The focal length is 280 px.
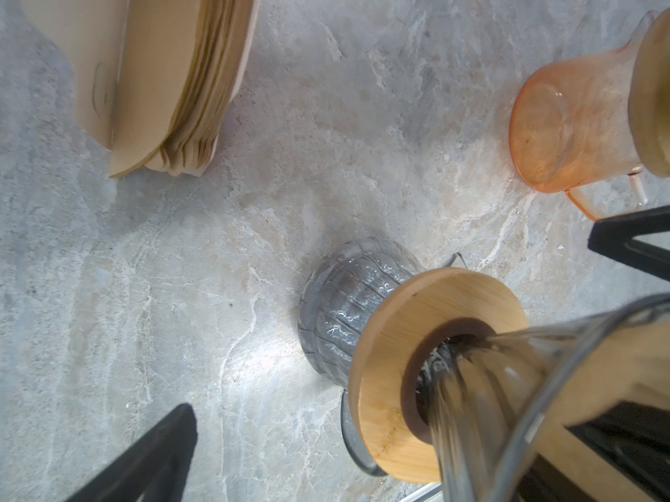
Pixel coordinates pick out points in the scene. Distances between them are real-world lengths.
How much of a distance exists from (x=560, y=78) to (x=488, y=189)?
9.1 centimetres

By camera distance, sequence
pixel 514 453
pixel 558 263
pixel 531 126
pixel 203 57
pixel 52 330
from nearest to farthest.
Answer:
pixel 514 453, pixel 203 57, pixel 52 330, pixel 531 126, pixel 558 263

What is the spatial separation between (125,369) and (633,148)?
1.193ft

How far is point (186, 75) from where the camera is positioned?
4.79 inches

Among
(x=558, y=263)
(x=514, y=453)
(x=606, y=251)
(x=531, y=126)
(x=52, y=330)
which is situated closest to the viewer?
(x=514, y=453)

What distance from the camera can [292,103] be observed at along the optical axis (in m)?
0.20

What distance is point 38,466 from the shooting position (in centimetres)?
17.5

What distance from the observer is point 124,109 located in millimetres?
158

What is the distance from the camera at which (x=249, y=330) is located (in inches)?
8.22

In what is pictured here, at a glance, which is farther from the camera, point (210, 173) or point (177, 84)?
point (210, 173)

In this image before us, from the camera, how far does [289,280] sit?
0.702ft

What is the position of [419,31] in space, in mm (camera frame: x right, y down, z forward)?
(66, -161, 224)

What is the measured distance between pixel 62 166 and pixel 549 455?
10.18 inches

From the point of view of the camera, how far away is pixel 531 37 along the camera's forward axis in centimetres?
25.9

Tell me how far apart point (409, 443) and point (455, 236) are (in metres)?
0.18

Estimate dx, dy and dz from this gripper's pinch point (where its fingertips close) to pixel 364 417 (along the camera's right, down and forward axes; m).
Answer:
(0.014, 0.014, 0.026)

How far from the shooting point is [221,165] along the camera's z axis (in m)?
0.19

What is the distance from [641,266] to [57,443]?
35.0cm

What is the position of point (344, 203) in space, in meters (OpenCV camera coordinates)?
(0.007, -0.035, 0.221)

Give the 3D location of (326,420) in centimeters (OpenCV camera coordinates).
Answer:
(-0.7, 13.6, 23.8)

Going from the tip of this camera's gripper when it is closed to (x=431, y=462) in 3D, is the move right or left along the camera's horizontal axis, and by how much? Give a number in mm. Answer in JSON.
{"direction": "right", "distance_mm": 48}

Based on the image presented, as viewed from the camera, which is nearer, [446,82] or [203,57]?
[203,57]

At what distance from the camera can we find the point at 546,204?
292 millimetres

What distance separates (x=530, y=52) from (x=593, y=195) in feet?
0.54

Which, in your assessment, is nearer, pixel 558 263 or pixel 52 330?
pixel 52 330

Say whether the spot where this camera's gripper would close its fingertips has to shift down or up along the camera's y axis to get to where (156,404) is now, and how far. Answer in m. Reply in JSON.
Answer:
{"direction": "down", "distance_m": 0.048}

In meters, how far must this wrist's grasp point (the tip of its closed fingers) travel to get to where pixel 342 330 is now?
0.08
